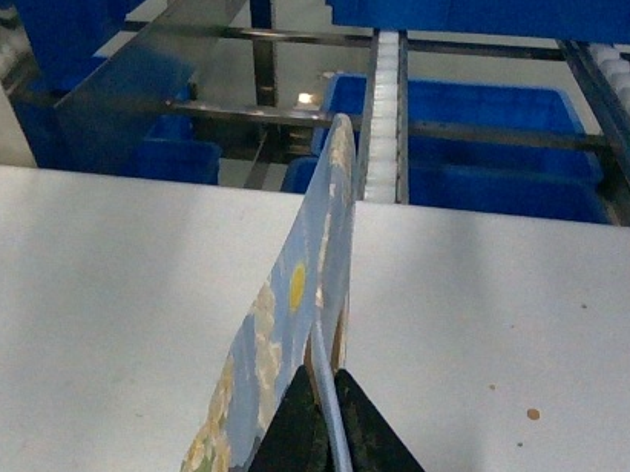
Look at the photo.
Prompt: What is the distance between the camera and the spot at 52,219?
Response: 32.9 centimetres

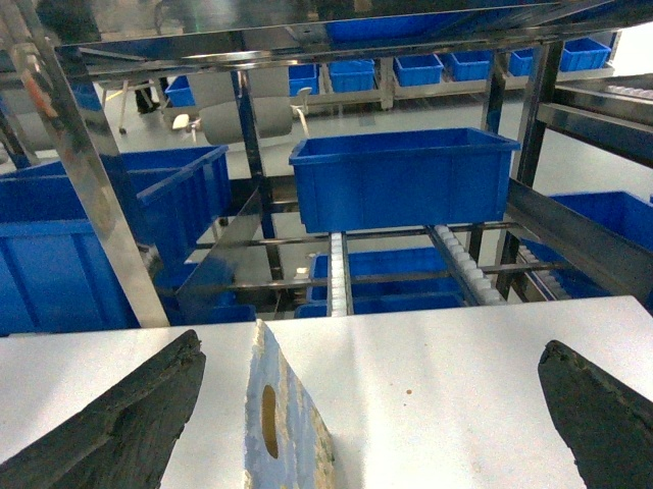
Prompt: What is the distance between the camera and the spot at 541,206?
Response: 85.9 centimetres

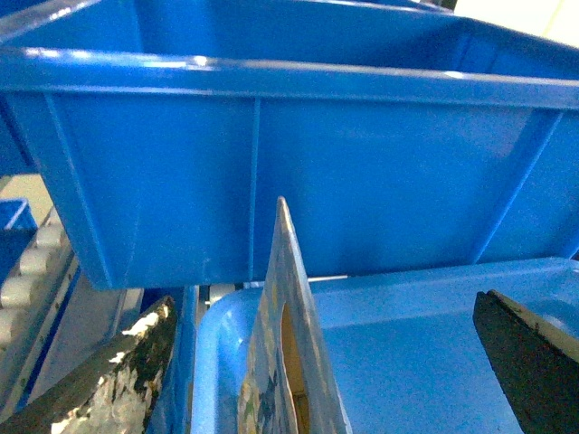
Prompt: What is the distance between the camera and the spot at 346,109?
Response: 20.0 centimetres

